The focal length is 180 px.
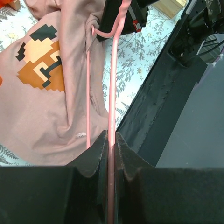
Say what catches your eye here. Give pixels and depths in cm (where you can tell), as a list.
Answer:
- t-shirt (51, 117): 27.7 cm
- hanger (113, 70)

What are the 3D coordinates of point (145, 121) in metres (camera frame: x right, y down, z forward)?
(0.076, 0.022, 0.414)

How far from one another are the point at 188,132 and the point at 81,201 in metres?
0.448

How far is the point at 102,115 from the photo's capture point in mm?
375

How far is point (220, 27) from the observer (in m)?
0.376

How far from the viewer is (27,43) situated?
0.967ft

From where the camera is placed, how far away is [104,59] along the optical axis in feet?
1.256

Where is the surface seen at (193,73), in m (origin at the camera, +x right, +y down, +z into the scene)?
(0.209, -0.101, 0.470)

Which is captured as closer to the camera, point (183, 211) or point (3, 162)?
point (183, 211)

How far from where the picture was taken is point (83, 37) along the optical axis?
0.310m

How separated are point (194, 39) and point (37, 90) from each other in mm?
402

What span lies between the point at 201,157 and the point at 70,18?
0.429m

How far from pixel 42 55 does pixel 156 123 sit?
0.277 metres

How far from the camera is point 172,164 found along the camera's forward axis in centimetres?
42.7

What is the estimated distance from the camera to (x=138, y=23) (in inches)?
11.04

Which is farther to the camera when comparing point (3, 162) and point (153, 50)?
point (153, 50)

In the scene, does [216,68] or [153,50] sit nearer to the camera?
[153,50]

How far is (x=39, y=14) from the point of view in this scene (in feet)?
1.138
